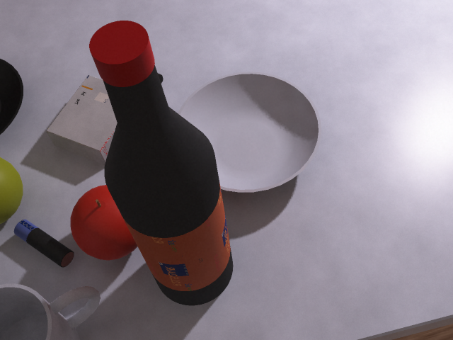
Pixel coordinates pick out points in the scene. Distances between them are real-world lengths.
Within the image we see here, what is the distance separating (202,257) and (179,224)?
0.07 metres

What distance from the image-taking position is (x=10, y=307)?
0.48m

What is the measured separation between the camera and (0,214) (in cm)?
53.6

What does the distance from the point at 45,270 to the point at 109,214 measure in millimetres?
104

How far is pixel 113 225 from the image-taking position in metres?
0.49

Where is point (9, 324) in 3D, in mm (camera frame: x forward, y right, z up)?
(505, -199, -142)

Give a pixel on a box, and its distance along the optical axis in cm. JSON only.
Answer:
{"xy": [85, 122], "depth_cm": 59.5}

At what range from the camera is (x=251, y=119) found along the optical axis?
2.010 ft

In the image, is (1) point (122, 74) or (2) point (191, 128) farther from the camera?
(2) point (191, 128)

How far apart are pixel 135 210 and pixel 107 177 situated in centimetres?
3.0

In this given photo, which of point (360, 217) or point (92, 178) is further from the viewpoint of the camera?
point (92, 178)

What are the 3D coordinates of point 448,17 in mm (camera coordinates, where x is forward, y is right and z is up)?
(677, 273, 188)

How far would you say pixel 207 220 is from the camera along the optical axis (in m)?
0.39

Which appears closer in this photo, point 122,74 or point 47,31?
point 122,74

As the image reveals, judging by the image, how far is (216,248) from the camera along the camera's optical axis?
0.44 m

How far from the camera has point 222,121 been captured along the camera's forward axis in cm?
61.3

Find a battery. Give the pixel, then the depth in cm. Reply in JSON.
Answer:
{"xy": [44, 243], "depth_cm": 53.5}

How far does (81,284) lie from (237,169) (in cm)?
19.4

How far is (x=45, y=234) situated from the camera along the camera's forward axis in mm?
544
